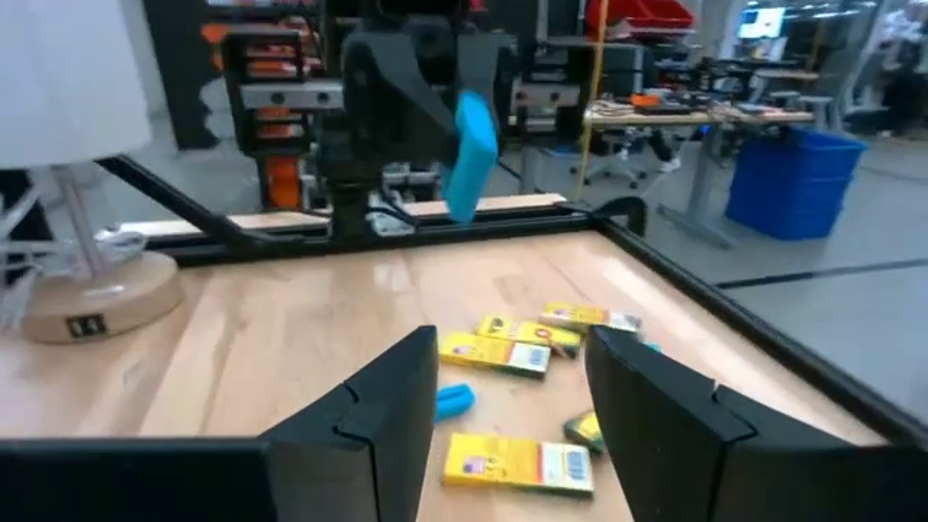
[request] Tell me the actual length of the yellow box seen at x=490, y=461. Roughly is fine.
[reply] 9 cm.
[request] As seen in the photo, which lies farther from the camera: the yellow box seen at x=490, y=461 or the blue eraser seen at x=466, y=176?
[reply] The yellow box.
